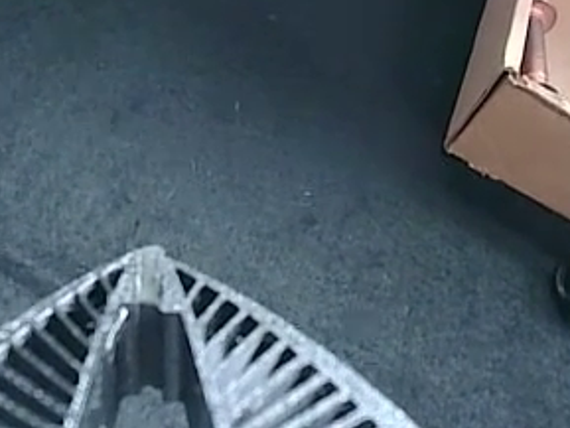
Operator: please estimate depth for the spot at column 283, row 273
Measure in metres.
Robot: 0.307 m
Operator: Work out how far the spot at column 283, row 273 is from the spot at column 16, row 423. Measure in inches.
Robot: 8.3 in
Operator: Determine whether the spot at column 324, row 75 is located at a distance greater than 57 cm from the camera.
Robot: no
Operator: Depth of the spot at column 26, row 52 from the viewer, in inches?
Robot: 13.1 in
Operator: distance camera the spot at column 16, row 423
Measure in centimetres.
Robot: 9.8 cm
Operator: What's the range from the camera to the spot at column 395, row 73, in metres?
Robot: 0.402 m
